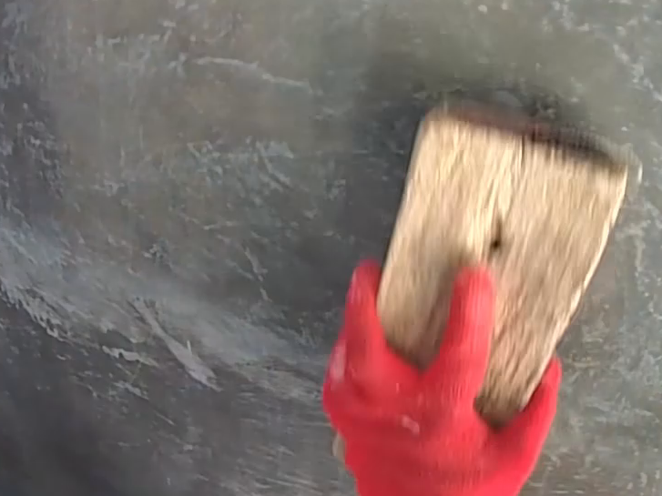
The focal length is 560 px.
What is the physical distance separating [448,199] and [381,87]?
0.234ft

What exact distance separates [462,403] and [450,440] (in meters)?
0.019

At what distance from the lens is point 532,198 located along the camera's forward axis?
0.732 ft

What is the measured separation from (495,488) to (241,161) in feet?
0.731

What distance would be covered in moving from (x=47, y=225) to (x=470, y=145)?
31.5cm

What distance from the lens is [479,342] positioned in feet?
0.808

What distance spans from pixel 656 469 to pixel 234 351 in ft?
1.007

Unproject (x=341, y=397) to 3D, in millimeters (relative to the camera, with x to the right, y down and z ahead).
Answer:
(6, 76, 277)

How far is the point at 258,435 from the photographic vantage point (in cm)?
40.5

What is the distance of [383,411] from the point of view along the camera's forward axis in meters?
0.263

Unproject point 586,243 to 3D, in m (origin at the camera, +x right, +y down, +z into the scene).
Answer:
(0.110, -0.002, 0.223)

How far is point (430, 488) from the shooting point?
0.254 m

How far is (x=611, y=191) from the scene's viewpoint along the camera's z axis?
0.210 m

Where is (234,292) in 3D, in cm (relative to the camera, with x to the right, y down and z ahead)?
(-6.2, 2.8, 35.3)

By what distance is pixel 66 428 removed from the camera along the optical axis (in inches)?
19.68

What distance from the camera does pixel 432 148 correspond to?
8.92 inches

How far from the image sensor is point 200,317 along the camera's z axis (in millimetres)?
372

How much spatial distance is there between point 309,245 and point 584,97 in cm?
17.0
